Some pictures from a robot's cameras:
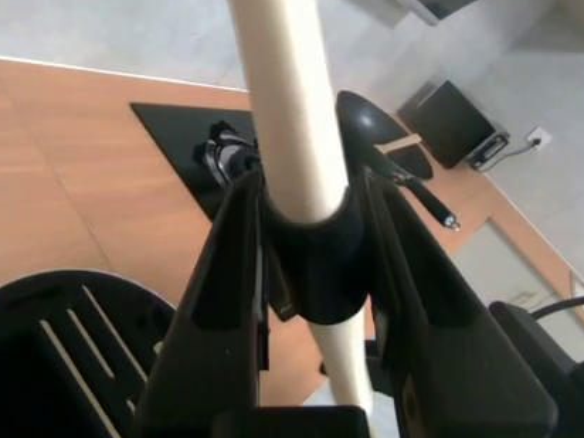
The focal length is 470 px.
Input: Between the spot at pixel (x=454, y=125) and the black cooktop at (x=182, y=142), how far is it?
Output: About 119.2 centimetres
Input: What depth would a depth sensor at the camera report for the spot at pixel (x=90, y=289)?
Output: About 22.5 centimetres
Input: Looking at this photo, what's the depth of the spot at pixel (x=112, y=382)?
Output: About 21.0 centimetres
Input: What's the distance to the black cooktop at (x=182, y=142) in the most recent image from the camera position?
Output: About 77.2 centimetres
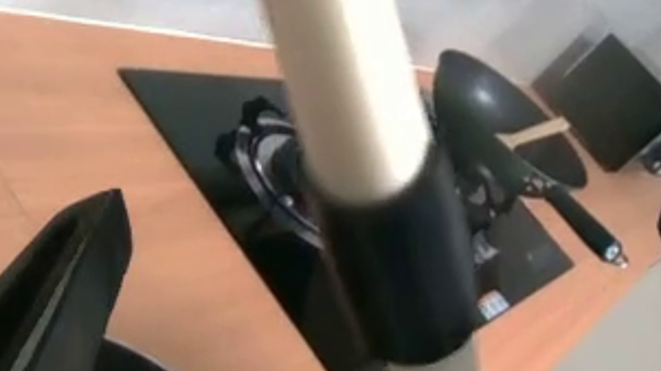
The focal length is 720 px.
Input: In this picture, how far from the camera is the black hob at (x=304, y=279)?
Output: About 73.1 centimetres
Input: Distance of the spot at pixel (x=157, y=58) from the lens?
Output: About 84.3 centimetres
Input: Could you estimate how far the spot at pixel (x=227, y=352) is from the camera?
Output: About 58.6 centimetres
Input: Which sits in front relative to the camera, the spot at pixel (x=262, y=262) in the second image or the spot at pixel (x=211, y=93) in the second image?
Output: The spot at pixel (x=262, y=262) in the second image
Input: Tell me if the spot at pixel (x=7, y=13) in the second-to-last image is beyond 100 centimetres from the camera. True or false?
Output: False
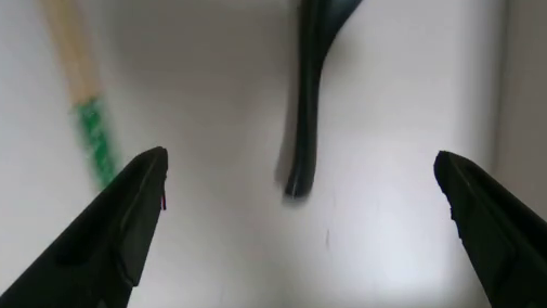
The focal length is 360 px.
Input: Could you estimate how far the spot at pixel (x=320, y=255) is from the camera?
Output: About 23.4 centimetres
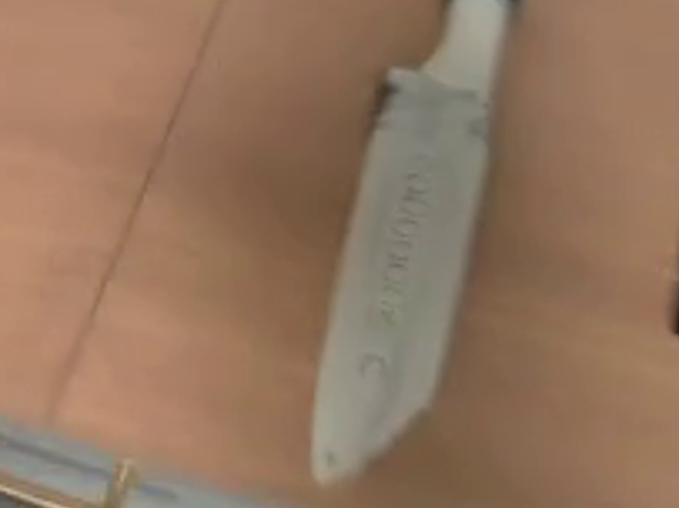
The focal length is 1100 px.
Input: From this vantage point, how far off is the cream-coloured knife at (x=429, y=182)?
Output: About 39.7 centimetres
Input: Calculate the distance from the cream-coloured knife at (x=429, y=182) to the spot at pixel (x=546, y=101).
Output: About 6.4 centimetres
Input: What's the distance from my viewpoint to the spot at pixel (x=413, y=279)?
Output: About 38.3 centimetres
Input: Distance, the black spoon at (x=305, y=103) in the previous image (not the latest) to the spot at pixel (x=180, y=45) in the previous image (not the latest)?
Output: About 7.5 centimetres
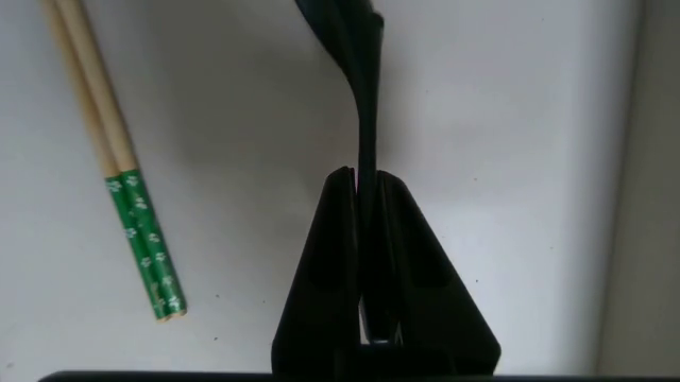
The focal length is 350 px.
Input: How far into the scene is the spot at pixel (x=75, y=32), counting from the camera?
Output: About 14.3 centimetres
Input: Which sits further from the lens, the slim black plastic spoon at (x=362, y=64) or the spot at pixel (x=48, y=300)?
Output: The spot at pixel (x=48, y=300)
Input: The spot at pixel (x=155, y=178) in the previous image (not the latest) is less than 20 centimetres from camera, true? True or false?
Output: False
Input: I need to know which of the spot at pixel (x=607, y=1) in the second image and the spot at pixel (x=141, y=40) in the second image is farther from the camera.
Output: The spot at pixel (x=607, y=1) in the second image
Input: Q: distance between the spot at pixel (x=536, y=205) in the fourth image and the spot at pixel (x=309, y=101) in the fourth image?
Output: About 9.3 centimetres
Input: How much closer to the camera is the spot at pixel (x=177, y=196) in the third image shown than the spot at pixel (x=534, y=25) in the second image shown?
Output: 129.7 centimetres
